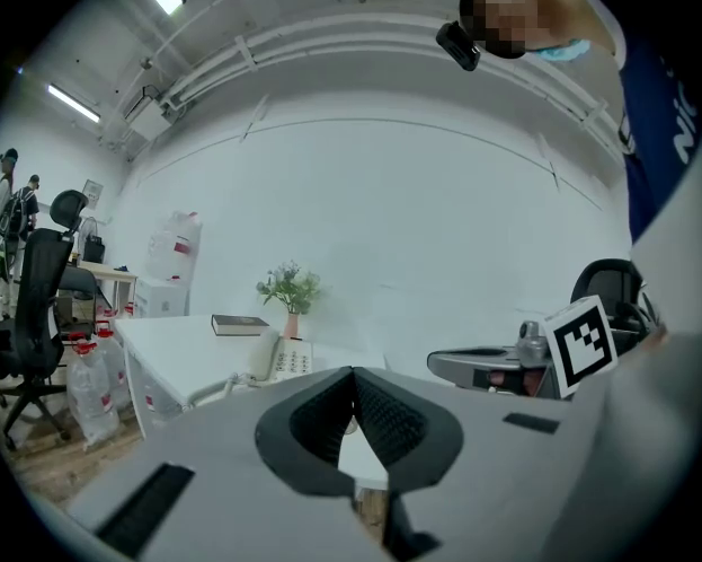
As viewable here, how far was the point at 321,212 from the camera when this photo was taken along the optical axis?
828 millimetres

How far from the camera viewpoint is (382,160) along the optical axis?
822 millimetres

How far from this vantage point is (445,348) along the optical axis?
687 millimetres

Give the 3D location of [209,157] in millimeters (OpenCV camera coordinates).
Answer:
(-1258, -1099, 1043)

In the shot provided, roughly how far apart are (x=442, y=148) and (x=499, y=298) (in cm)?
89.8

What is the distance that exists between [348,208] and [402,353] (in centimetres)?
73.9

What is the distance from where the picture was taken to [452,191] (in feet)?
2.482

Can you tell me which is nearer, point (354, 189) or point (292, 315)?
point (292, 315)

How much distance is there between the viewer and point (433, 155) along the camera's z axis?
2.594ft

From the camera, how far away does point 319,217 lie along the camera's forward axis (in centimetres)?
82.7

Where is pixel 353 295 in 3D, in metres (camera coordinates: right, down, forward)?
(0.010, 0.064, 0.765)

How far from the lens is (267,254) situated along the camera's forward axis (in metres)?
0.842

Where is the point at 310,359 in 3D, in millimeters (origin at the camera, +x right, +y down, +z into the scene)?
(-113, 219, 444)

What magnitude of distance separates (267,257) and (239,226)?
314 mm

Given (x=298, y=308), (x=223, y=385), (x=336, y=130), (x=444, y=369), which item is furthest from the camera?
(x=336, y=130)

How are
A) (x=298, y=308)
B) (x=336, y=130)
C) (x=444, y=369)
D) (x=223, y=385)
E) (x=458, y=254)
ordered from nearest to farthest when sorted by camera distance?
(x=444, y=369) < (x=223, y=385) < (x=298, y=308) < (x=458, y=254) < (x=336, y=130)

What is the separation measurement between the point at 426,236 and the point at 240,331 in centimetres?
90.4

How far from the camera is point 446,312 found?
2.308ft

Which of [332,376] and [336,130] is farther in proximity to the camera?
[336,130]

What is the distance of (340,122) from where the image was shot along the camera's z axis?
894 millimetres

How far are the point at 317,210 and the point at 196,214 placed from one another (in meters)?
0.895

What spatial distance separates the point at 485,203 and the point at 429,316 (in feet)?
2.225

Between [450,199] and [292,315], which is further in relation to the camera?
[450,199]
